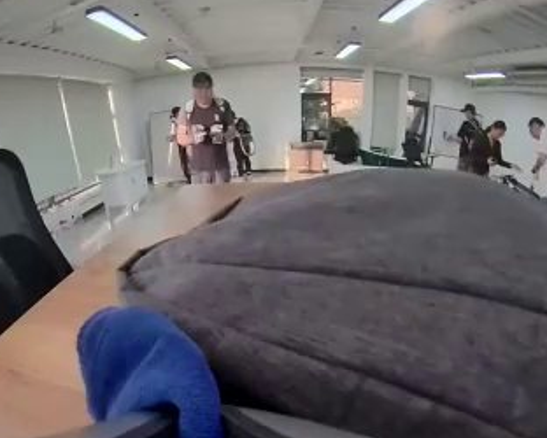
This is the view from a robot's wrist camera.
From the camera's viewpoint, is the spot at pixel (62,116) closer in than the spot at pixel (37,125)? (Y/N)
N
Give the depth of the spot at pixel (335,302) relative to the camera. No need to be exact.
About 12 cm
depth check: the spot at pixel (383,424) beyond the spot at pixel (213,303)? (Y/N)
N
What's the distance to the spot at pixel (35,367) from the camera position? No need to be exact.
About 17 cm
